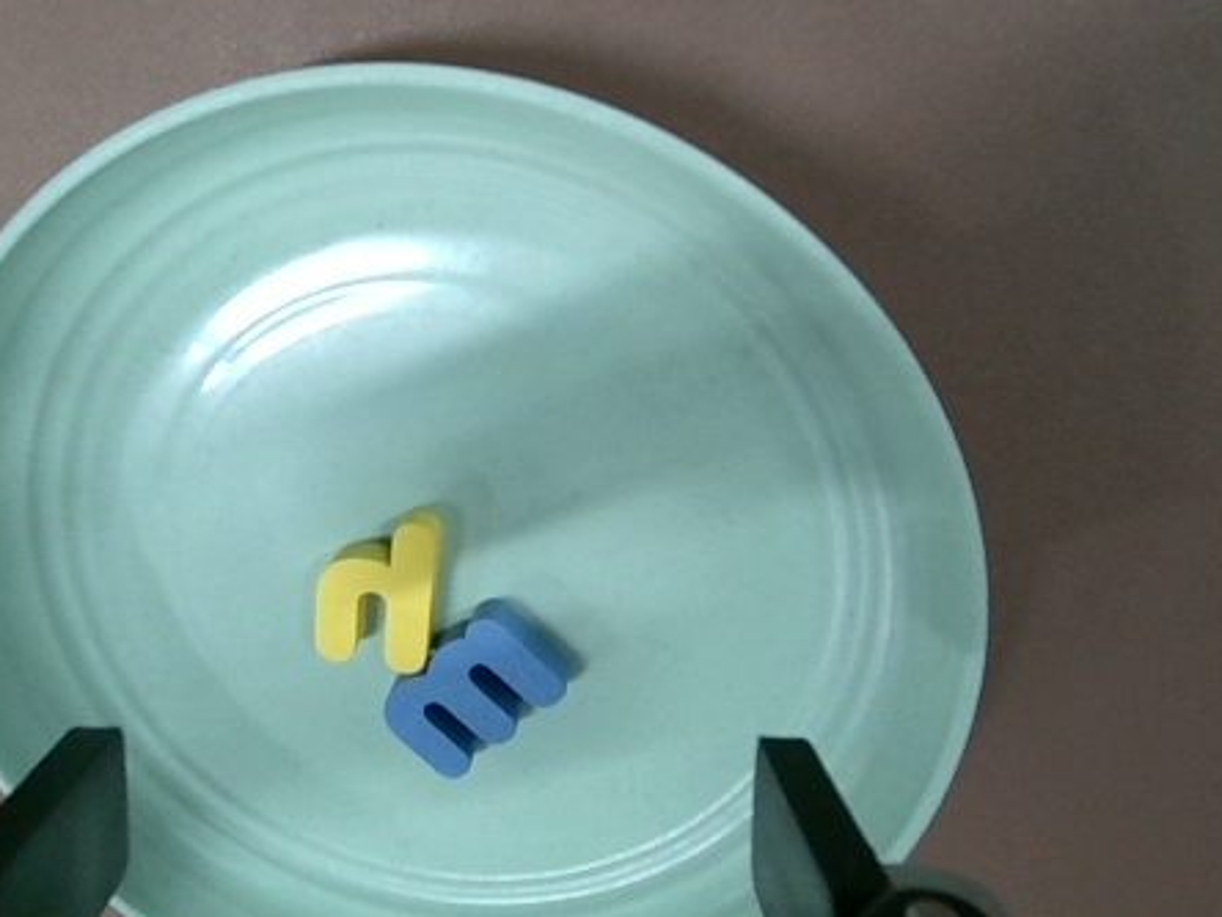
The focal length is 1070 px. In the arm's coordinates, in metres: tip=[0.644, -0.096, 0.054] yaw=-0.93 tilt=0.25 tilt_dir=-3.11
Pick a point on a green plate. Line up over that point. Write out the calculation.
Green plate: pixel (320, 304)
Going straight down, the gripper lands at: (491, 633)
Offset right in the picture: about -0.032 m
Offset up in the picture: about 0.064 m
Picture right, in the arm's axes = (cos(yaw), sin(yaw)) = (cos(-0.93), sin(-0.93)) = (0.598, -0.802)
Picture up, in the arm's axes = (-sin(yaw), cos(yaw)) = (0.802, 0.598)
Move = offset right * picture right + offset up * picture up = -0.032 * (0.598, -0.802) + 0.064 * (0.802, 0.598) = (0.032, 0.064) m
Goal = tip + move = (0.644, -0.096) + (0.032, 0.064) = (0.676, -0.032) m
Distance to move = sqrt(0.032^2 + 0.064^2) = 0.072 m
Already lined up (within 0.02 m)? 0.072 >= 0.02, so no
